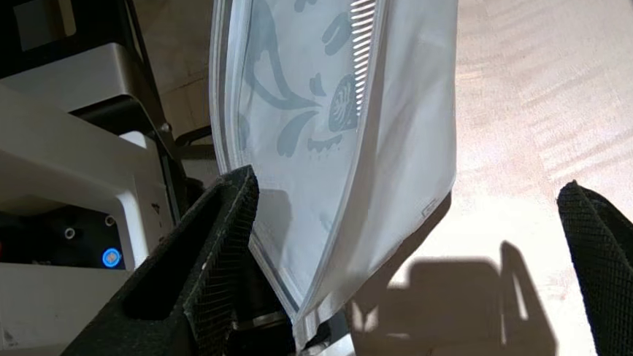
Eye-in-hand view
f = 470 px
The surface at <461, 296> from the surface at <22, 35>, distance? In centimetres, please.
approximately 46.4 cm
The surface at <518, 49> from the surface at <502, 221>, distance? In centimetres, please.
approximately 10.0 cm
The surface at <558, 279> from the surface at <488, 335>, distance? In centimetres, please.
approximately 4.8 cm
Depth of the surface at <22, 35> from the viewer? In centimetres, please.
approximately 47.8 cm
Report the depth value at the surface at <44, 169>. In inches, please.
approximately 11.7 in
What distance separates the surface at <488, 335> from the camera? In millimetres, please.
approximately 236 mm
